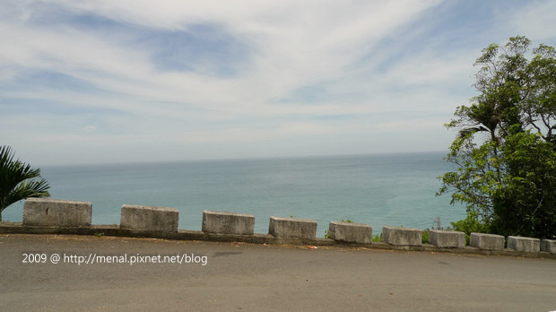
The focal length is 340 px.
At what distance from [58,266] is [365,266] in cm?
452

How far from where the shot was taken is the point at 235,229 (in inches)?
257

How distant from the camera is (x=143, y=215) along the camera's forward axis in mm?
6172

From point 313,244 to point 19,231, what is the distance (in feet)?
17.1

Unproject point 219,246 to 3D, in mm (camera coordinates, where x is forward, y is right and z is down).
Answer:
(6145, -1058, 1624)

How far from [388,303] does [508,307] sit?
5.21 feet

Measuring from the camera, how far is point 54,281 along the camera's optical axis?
3.95 metres

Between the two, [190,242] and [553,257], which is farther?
[553,257]

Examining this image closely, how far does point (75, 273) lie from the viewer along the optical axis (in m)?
4.24

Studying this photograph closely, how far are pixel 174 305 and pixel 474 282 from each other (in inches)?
181

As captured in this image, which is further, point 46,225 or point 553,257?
point 553,257

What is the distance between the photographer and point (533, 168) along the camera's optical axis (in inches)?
394

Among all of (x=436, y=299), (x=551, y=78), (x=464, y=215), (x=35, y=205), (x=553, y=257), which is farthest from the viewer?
(x=464, y=215)

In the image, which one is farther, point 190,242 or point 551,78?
point 551,78

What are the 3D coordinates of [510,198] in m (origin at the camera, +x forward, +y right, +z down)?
(10.17, 6.94, 1.27)

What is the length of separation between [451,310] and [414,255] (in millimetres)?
3249

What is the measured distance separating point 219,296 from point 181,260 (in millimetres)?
1442

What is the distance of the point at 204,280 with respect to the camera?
437 centimetres

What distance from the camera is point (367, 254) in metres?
6.70

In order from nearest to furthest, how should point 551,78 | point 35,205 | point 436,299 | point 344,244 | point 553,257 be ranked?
point 436,299 < point 35,205 < point 344,244 < point 553,257 < point 551,78

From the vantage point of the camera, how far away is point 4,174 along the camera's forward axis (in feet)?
21.7

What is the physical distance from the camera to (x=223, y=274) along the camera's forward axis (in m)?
4.65

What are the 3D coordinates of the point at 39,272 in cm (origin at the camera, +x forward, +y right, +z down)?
(419, -293, 143)
